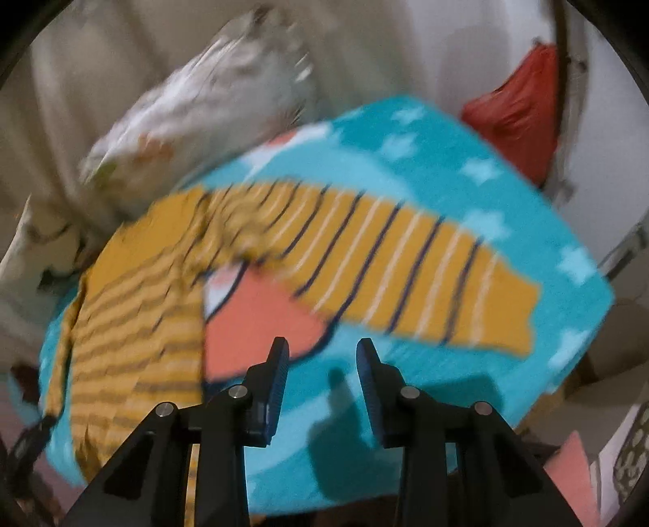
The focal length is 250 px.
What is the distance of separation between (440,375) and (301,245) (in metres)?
0.169

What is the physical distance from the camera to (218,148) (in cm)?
36.5

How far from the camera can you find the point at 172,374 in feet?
0.665

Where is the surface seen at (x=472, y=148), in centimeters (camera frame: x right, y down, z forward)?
(20.0, -17.2, 25.3)

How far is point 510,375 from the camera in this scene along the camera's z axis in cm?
13.1

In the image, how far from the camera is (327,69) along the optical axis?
31.1 cm

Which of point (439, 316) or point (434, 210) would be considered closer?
point (439, 316)

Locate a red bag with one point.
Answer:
[515,110]

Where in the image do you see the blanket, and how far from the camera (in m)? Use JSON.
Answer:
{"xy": [446, 162], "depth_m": 0.249}

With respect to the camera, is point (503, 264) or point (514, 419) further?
point (503, 264)

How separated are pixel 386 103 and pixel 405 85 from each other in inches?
3.21

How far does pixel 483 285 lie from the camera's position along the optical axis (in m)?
0.170

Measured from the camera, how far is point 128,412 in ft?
0.632

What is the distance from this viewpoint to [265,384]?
3.23 inches

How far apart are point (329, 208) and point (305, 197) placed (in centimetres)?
3.9

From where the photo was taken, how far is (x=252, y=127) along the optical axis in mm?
358

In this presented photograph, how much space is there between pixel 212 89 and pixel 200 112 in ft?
0.138

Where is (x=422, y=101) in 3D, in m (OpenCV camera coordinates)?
(0.182, -0.317, 0.337)
